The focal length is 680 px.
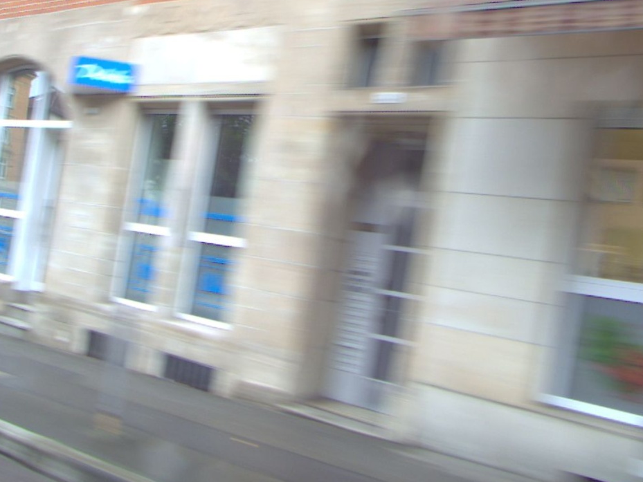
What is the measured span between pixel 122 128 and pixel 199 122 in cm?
120

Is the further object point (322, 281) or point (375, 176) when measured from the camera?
point (375, 176)

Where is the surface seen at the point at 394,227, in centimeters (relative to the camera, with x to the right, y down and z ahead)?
(75, -13, 722)

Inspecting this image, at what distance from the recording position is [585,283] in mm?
5457

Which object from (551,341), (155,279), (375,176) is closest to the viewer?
(551,341)

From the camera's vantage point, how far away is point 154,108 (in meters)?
8.21

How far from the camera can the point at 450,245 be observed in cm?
581

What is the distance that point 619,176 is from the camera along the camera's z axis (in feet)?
28.8

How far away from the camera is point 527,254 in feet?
17.9

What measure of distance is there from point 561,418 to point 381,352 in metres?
3.11

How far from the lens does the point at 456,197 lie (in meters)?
5.83

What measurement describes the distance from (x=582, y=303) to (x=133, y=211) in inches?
206

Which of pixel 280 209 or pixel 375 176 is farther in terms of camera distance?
pixel 375 176

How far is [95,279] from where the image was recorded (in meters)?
8.13

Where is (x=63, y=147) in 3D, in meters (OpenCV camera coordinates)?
(-3.76, -1.31, 9.76)

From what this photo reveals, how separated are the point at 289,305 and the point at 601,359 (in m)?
2.77

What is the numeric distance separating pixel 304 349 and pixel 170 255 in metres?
1.98

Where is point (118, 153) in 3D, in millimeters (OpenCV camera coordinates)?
(-2463, -1020, 8172)

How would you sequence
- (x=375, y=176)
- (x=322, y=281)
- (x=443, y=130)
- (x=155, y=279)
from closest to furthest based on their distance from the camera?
1. (x=443, y=130)
2. (x=322, y=281)
3. (x=375, y=176)
4. (x=155, y=279)

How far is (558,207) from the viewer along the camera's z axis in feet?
17.7

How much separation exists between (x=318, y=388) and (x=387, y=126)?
8.69 feet

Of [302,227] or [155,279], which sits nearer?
[302,227]

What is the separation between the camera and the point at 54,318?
27.4 ft
